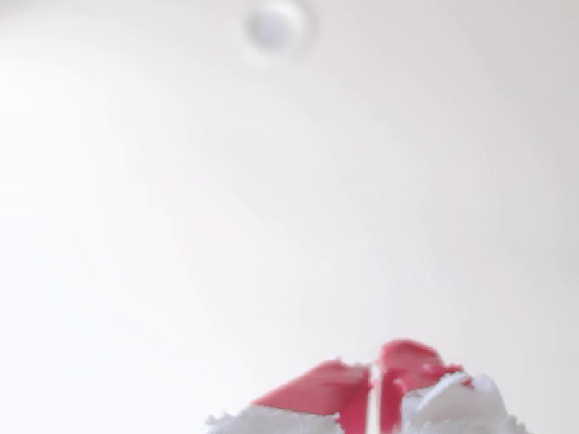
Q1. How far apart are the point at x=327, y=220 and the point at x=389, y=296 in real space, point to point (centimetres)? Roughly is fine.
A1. Approximately 4 centimetres.

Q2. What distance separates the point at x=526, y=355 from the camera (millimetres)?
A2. Approximately 391 millimetres.

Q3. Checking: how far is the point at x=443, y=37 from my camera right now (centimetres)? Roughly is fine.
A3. Approximately 42 centimetres.

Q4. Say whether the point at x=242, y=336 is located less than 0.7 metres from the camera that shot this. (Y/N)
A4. Y.

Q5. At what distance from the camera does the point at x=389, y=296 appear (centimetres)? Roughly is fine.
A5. Approximately 40 centimetres.

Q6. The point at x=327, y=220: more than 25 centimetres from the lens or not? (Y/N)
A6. Y.

